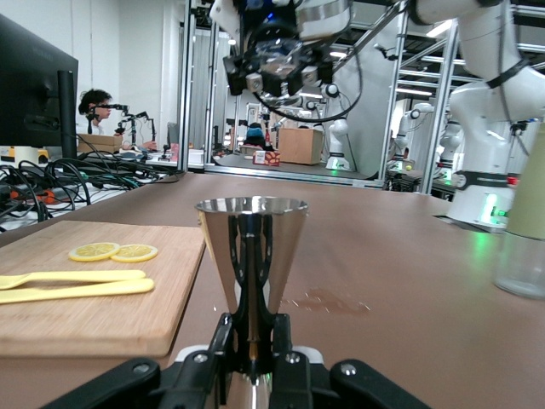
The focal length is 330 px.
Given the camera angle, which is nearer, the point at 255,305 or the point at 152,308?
the point at 255,305

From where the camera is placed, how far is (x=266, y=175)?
208.9cm

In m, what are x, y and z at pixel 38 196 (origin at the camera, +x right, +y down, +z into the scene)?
(-0.499, -0.025, 0.689)

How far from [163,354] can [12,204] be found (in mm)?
528

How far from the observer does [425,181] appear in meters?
1.581

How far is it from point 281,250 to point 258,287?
16 mm

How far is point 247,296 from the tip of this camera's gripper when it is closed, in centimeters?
5.1

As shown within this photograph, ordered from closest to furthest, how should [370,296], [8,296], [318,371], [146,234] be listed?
[318,371], [8,296], [370,296], [146,234]

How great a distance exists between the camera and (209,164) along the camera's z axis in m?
2.125

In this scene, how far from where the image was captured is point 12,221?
54.5cm

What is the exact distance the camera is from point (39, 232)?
18.67 inches

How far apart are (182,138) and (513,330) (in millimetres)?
1443

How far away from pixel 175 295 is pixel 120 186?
0.824 m

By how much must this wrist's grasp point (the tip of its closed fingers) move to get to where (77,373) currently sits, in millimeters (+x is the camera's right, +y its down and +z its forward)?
(-131, 56, 69)

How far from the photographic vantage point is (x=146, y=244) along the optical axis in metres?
0.463

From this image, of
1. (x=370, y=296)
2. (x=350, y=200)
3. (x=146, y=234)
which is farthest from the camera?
(x=350, y=200)

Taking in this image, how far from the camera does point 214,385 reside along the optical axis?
0.370 feet

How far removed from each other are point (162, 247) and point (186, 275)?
0.344 feet

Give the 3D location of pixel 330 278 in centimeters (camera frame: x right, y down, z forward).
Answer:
(7.6, 9.6, 45.5)

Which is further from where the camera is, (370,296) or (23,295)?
(370,296)

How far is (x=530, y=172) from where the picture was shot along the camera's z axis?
44.3 centimetres

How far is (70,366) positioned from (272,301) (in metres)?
0.202

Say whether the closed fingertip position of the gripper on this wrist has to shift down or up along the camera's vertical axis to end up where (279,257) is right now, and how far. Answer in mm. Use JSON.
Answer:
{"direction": "up", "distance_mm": 44}

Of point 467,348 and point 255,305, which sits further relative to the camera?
point 467,348

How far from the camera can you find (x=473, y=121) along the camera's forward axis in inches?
34.80

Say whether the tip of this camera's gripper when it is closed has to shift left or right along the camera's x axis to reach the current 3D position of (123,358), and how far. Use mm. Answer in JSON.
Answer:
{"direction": "left", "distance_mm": 107}

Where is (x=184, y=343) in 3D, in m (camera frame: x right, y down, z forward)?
(-0.077, 0.115, 0.278)
